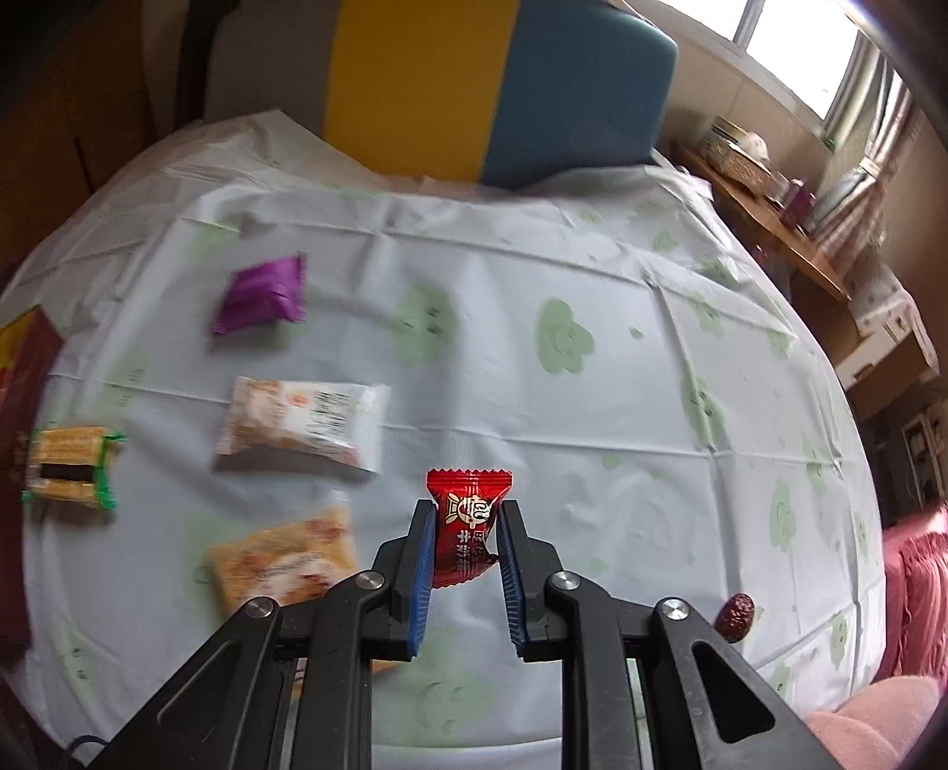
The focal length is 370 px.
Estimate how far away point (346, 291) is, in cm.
23.4
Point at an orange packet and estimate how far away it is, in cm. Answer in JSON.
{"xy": [285, 560], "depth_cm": 13.6}
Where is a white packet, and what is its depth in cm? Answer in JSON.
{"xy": [306, 427], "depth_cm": 17.2}
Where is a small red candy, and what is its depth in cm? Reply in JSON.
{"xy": [468, 522], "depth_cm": 11.5}
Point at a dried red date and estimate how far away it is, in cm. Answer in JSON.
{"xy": [735, 616], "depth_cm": 15.0}
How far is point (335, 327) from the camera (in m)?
0.219
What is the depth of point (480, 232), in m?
0.290
